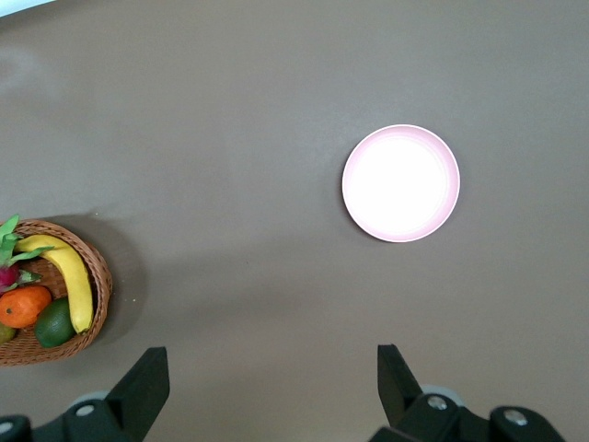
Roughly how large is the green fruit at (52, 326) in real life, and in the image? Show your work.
True size ≈ 6.8 cm
Opposite edges: (48, 305), (57, 345)
Size in pixels = sqrt((57 - 48)^2 + (345 - 305)^2) = 41 px
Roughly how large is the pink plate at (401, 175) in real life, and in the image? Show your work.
True size ≈ 19.6 cm
Opposite edges: (401, 124), (401, 241)
Size in pixels = 241 - 124 = 117 px
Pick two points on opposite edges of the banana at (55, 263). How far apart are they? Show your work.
True size ≈ 16.0 cm
Opposite edges: (34, 234), (92, 313)
Size in pixels = sqrt((92 - 34)^2 + (313 - 234)^2) = 98 px
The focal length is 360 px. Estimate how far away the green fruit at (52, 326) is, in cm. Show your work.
Distance = focal length * true size / size in pixels = 360 * 6.8 / 41 = 59.7 cm
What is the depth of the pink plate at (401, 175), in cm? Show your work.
Distance = focal length * true size / size in pixels = 360 * 19.6 / 117 = 60.3 cm
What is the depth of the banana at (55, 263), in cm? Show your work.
Distance = focal length * true size / size in pixels = 360 * 16.0 / 98 = 58.8 cm
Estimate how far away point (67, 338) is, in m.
0.597
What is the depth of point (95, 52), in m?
0.610
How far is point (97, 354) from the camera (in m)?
0.665
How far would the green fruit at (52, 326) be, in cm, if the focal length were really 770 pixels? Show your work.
Distance = focal length * true size / size in pixels = 770 * 6.8 / 41 = 127.7 cm
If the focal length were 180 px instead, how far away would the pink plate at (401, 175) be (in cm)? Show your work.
Distance = focal length * true size / size in pixels = 180 * 19.6 / 117 = 30.2 cm
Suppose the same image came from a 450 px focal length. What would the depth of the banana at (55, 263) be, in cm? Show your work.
Distance = focal length * true size / size in pixels = 450 * 16.0 / 98 = 73.5 cm
